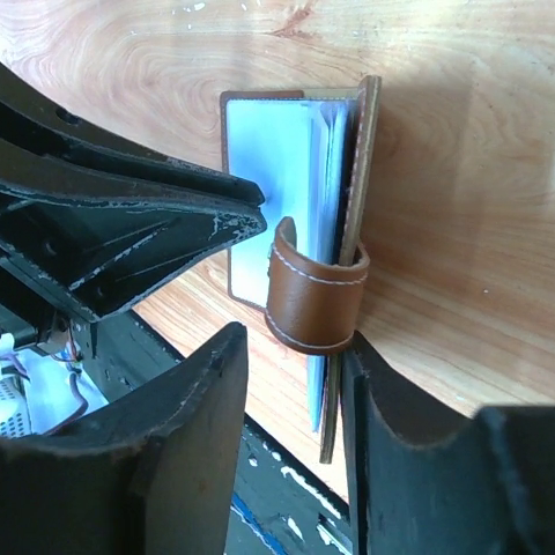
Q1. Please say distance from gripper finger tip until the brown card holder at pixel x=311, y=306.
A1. 25 mm

